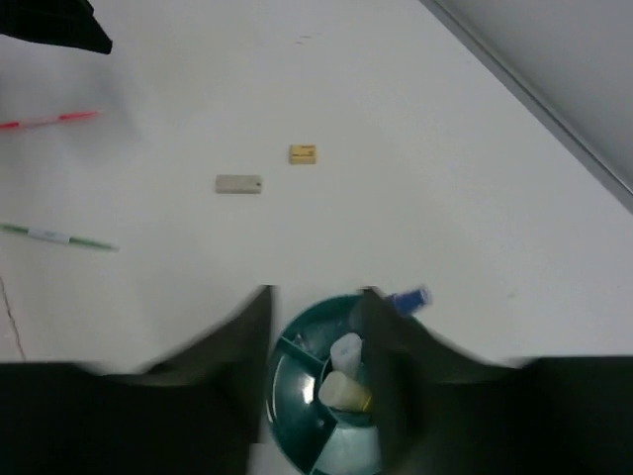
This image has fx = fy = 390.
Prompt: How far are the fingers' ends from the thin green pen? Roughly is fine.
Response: 44 cm away.

